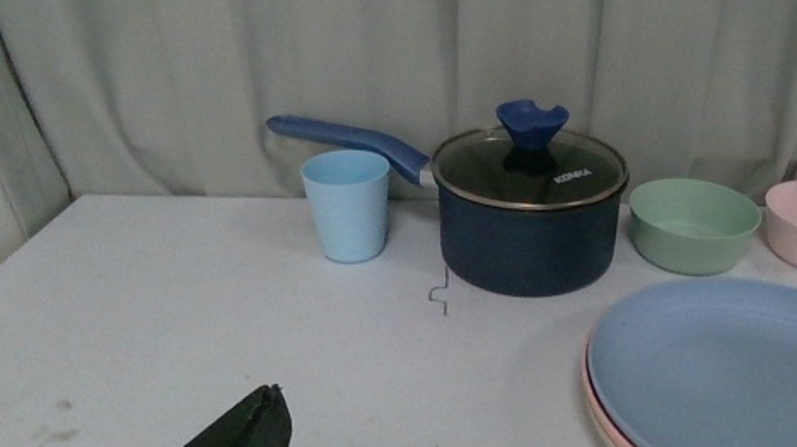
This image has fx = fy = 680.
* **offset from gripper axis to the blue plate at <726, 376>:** 15.7 centimetres to the right and 24.5 centimetres down
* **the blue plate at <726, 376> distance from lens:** 47.5 centimetres
